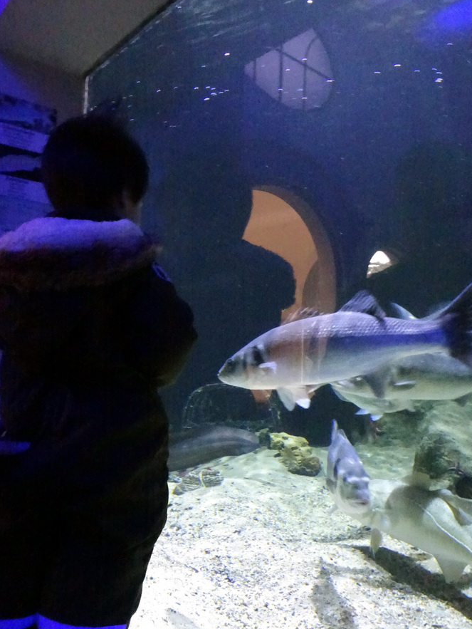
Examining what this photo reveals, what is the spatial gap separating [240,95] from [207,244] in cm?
300

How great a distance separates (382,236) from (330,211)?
92cm

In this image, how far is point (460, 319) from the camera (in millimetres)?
1810

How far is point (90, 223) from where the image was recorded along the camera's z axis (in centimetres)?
111

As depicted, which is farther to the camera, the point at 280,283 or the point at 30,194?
the point at 280,283

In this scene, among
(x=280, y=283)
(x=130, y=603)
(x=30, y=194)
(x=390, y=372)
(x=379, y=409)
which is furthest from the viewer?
(x=280, y=283)

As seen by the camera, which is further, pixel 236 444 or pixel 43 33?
pixel 236 444

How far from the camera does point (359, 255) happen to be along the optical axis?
6121 millimetres

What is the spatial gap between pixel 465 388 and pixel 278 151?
604 centimetres

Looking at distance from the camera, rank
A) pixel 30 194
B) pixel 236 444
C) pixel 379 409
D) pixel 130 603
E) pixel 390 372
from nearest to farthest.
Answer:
pixel 130 603 < pixel 30 194 < pixel 390 372 < pixel 379 409 < pixel 236 444

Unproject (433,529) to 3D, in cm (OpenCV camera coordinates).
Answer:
(119, 129, 246)

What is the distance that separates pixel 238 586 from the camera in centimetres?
223

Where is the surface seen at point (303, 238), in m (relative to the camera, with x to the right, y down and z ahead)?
(1.19, -1.33, 7.25)

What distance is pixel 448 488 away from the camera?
159 inches

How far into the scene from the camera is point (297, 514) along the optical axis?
3609 millimetres

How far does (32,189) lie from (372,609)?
8.70 feet

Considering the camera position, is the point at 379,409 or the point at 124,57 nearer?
the point at 124,57

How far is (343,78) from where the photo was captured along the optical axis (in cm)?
870

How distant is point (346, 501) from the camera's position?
2.54m

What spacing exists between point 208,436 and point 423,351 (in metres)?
4.31

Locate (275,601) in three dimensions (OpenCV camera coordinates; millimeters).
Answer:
(201, 1464, 2122)

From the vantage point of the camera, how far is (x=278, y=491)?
4217 millimetres

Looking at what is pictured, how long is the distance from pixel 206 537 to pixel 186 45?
6.07 metres
